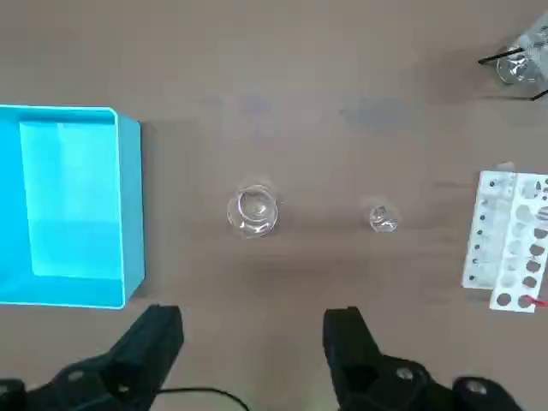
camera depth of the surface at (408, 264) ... 62.4 centimeters
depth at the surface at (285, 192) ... 60.7 centimeters
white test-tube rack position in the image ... (513, 252)
